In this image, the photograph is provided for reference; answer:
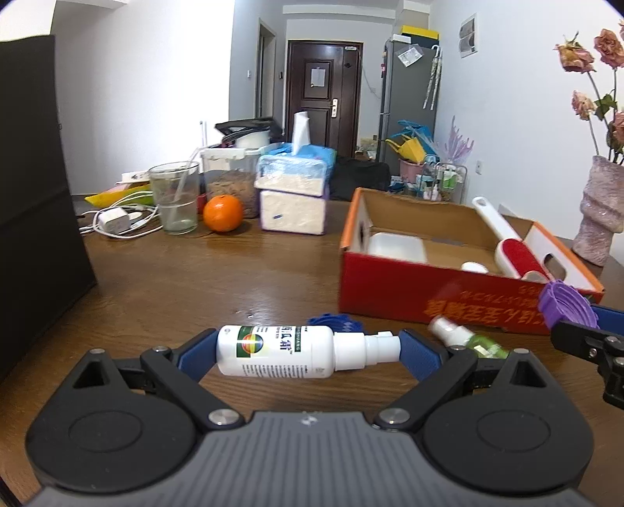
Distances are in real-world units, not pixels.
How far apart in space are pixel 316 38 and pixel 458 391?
16.324 feet

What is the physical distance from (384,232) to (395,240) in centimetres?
15.7

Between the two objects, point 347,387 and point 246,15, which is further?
point 246,15

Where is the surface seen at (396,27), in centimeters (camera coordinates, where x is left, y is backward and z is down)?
(-122.3, -300.7, -328.8)

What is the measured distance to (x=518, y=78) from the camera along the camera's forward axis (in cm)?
102.0

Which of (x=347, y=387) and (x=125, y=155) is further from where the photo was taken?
(x=125, y=155)

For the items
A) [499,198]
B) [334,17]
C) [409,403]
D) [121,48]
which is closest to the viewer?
[409,403]

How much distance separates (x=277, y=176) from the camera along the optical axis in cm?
41.2

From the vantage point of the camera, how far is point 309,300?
309 millimetres

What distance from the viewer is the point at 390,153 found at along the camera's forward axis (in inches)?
109.87

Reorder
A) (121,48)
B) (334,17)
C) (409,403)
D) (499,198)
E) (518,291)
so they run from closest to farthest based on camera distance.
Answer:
(409,403) → (518,291) → (499,198) → (121,48) → (334,17)

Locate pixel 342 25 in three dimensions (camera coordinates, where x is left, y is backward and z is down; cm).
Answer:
(-50.1, -342.1, -363.9)

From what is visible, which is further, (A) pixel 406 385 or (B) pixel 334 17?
(B) pixel 334 17

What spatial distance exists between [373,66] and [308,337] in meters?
4.806

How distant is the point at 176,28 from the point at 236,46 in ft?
2.210

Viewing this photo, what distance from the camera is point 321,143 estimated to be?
177.30 inches

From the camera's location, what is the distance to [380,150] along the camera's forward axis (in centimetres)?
290.6

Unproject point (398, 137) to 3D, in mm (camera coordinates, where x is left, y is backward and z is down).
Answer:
(-863, -2592, -1198)

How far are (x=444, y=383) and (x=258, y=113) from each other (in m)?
3.784

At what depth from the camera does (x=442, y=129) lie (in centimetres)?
235.0

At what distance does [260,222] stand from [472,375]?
44.1 centimetres

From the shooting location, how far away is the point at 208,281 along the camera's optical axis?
12.94 inches

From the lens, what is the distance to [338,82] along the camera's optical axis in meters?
3.974
